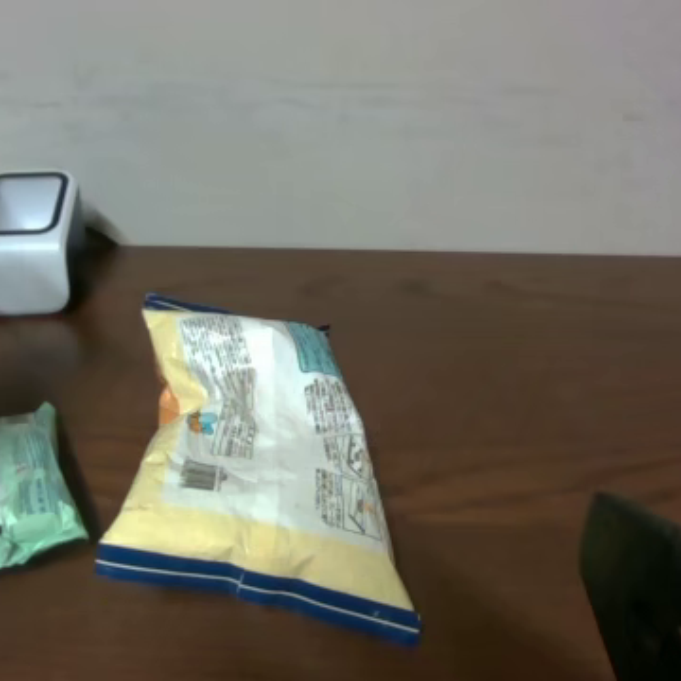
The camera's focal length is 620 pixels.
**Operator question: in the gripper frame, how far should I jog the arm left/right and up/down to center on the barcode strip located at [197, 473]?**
left by 25 millimetres, down by 93 millimetres

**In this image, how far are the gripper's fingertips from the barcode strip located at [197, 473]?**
175 millimetres

